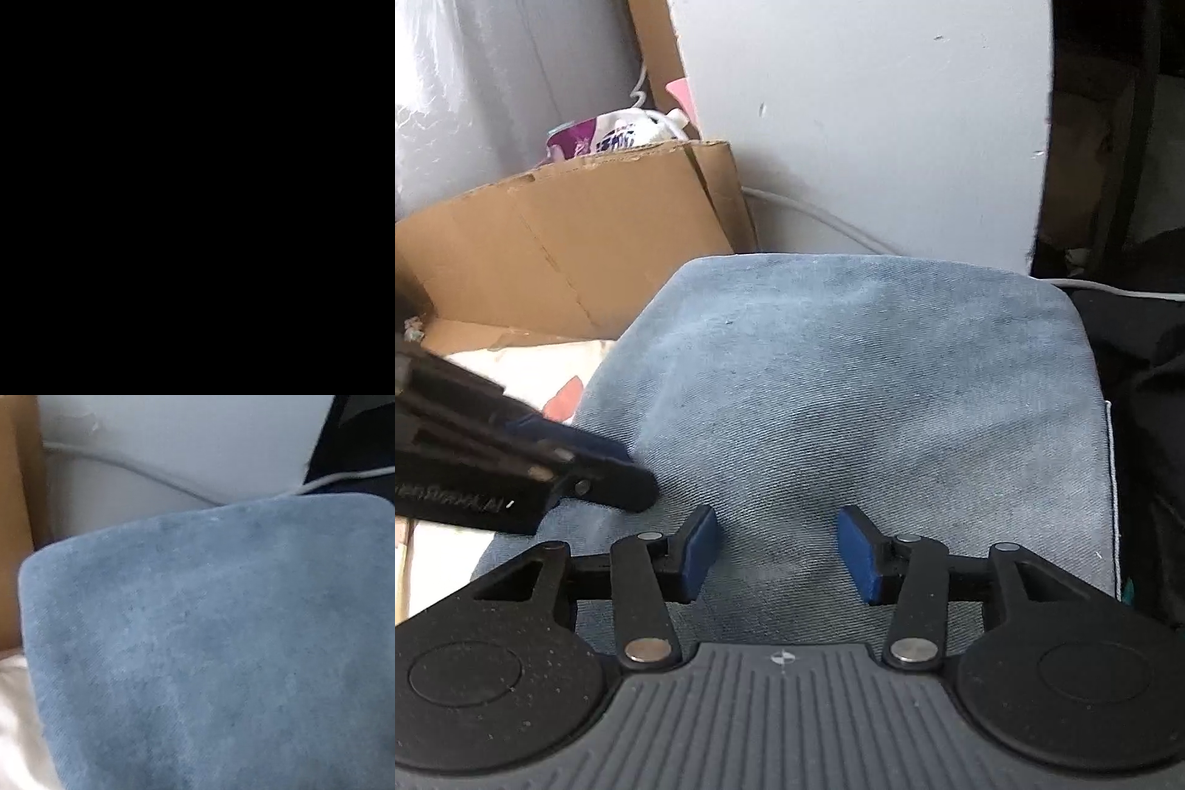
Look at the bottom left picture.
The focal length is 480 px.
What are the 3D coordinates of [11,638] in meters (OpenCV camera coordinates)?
(-0.127, 0.026, 0.308)

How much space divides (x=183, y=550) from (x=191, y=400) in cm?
11.4

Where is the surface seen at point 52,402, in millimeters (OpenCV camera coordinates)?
(-74, -101, 225)

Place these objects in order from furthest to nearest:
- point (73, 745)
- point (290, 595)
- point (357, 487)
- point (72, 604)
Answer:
point (357, 487) → point (290, 595) → point (72, 604) → point (73, 745)

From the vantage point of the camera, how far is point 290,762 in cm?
14.8

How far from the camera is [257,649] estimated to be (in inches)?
6.77

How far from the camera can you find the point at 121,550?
18.4cm

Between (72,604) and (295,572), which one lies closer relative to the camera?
(72,604)

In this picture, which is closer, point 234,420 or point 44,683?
point 44,683

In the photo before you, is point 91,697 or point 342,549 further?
point 342,549

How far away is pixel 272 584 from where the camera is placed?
0.193m

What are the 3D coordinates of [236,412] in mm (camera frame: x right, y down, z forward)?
(21, -110, 274)

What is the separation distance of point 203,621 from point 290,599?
40 mm

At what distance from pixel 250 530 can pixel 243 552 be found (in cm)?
1.5

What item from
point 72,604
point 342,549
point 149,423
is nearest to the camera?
point 72,604

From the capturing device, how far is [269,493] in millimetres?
327

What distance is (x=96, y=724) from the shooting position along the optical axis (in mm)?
137

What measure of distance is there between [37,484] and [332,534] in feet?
0.497

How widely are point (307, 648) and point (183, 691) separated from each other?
0.179 feet

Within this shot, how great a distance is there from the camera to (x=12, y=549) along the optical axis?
248mm

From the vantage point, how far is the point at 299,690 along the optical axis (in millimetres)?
167

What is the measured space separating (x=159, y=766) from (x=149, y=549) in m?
0.088

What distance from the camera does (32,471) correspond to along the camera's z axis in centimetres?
22.9
